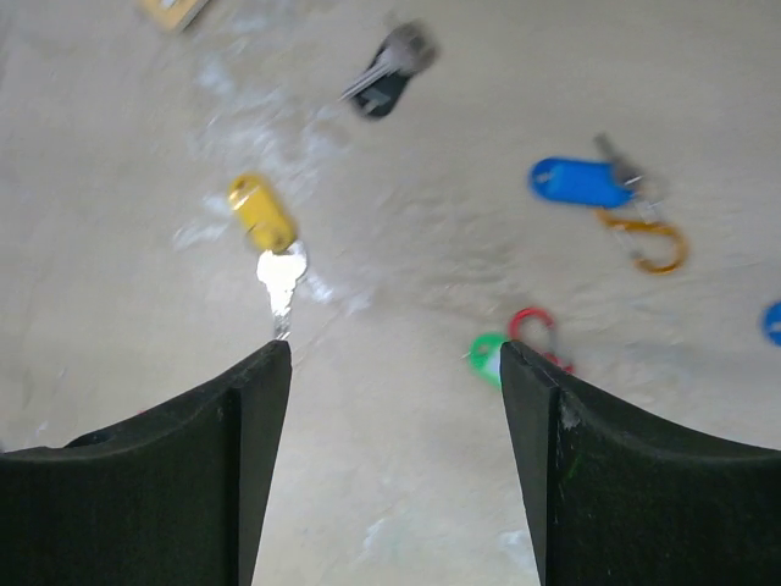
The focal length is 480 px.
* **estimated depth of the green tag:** 9in.
